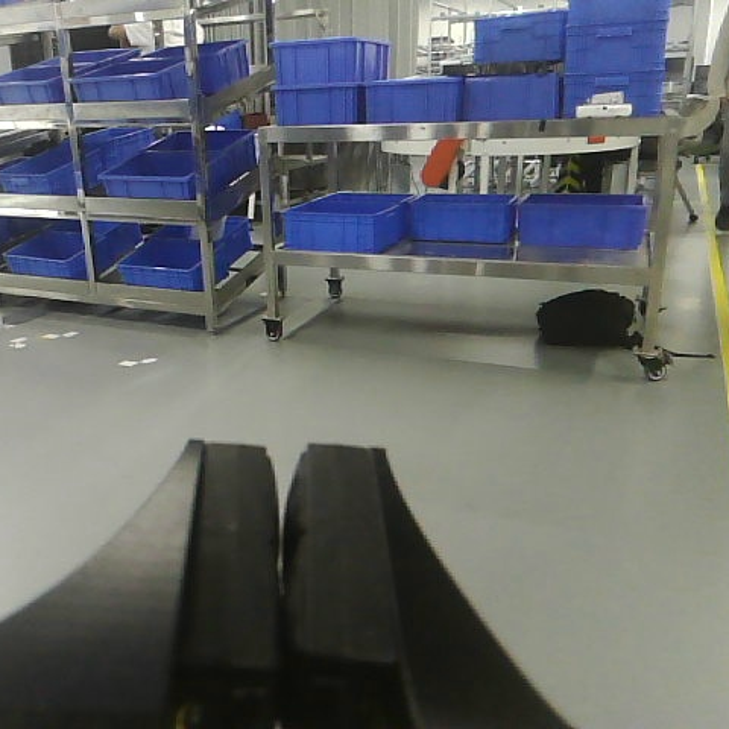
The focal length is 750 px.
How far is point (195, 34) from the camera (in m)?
2.689
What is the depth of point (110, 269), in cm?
336.3
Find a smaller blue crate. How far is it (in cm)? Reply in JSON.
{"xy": [342, 220], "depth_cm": 281.6}
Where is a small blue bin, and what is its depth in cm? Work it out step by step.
Pixel: (325, 59)
Opposite edges: (331, 38), (333, 82)
Span in pixels = √((333 - 331)² + (82 - 38)²) = 44 px
Real span ≈ 14.6 cm
Distance = focal length × real span / span in pixels = 750 × 14.6 / 44 = 248.9 cm
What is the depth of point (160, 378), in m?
2.612
